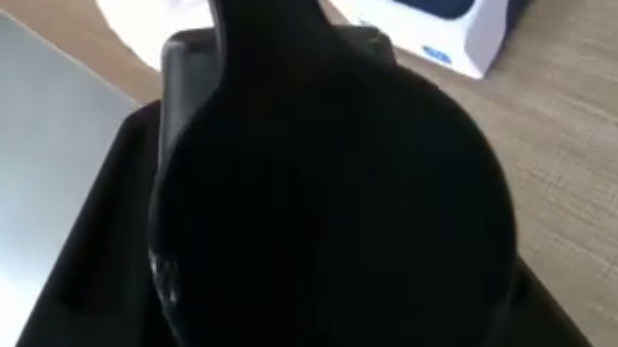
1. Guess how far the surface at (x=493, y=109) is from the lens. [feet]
The range from the camera to the surface at (x=493, y=109) is 1.2 feet.
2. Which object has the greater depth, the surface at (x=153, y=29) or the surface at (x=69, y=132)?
Seen from the camera, of the surface at (x=153, y=29) and the surface at (x=69, y=132) the further one is the surface at (x=69, y=132).
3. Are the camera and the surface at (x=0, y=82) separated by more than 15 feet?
no
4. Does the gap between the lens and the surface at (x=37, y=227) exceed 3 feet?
yes
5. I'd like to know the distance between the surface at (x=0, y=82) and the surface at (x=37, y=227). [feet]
As the crow flies, the surface at (x=0, y=82) to the surface at (x=37, y=227) is 1.8 feet.
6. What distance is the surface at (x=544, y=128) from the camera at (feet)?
The range from the camera to the surface at (x=544, y=128) is 1.1 feet.
